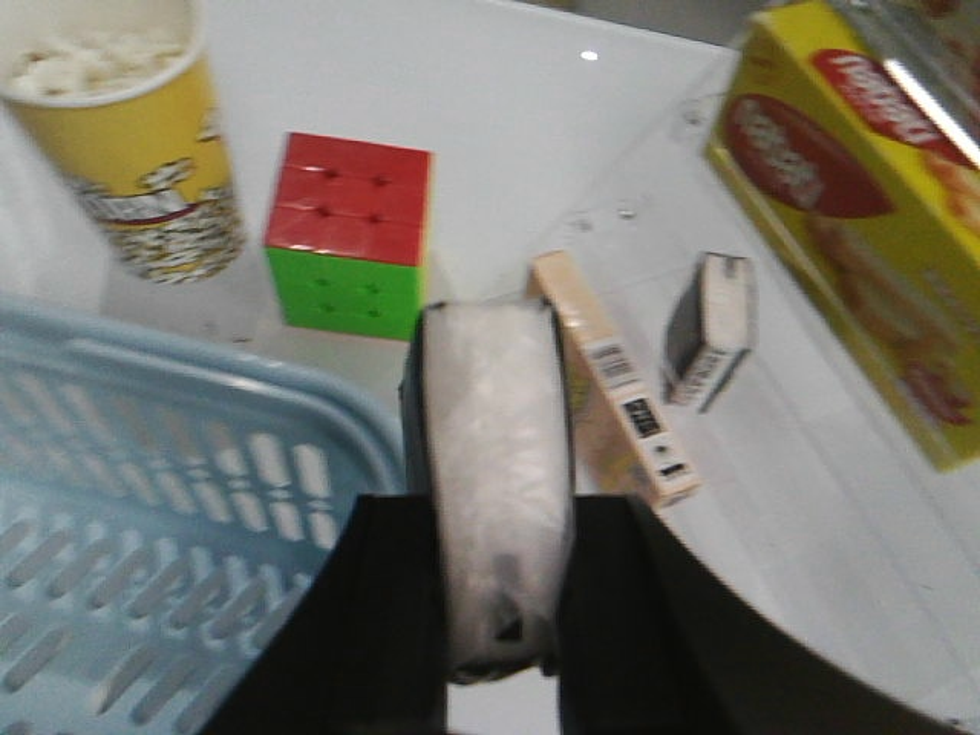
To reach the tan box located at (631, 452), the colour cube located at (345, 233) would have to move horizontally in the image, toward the right.
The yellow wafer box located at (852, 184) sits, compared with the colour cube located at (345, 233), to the right in the photo.
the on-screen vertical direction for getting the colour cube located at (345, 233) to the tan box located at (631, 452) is down
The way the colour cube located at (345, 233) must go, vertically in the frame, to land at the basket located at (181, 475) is down.
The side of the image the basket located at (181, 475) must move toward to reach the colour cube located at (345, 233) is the right.
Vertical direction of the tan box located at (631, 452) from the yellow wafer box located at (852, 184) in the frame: down
